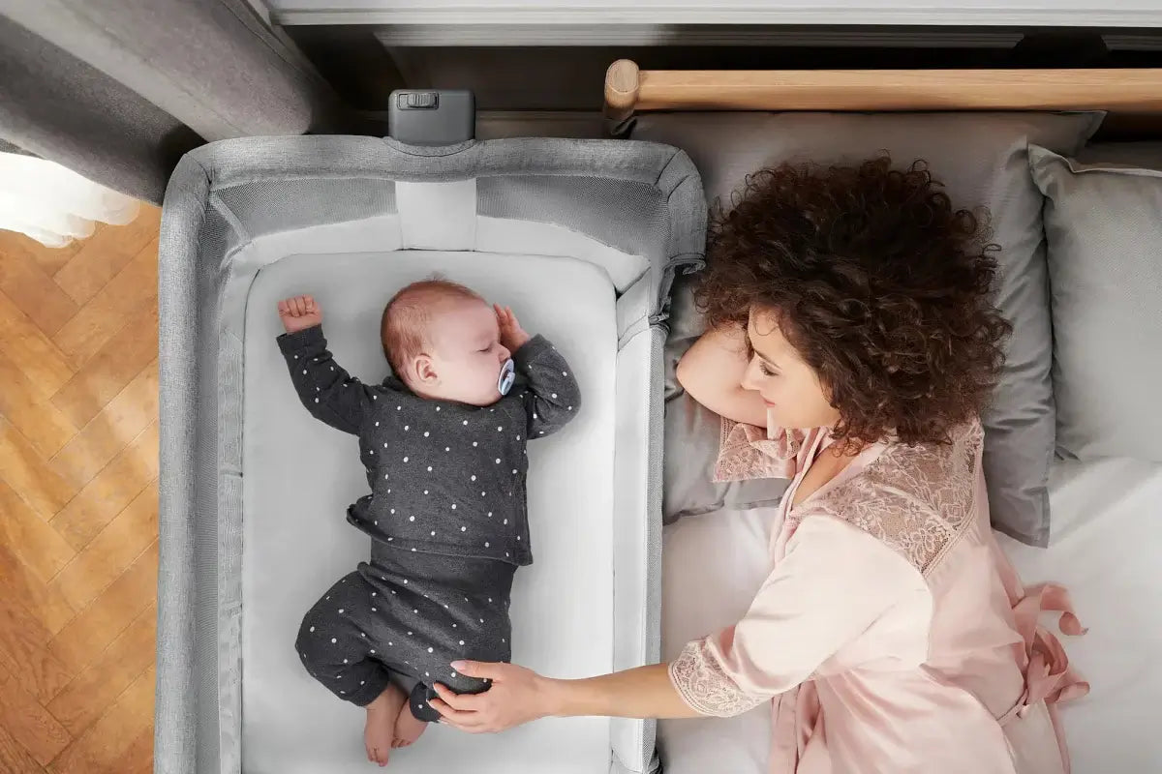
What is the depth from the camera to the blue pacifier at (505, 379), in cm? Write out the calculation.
Edges: (510, 358), (501, 396)
Real span across the line of sight ≈ 6.0 cm
Span in the image = √((510 - 501)² + (396 - 358)²) = 39 px
Focal length ≈ 770 px
Depth = focal length · real span / span in the image = 770 · 6.0 / 39 = 118.5 cm
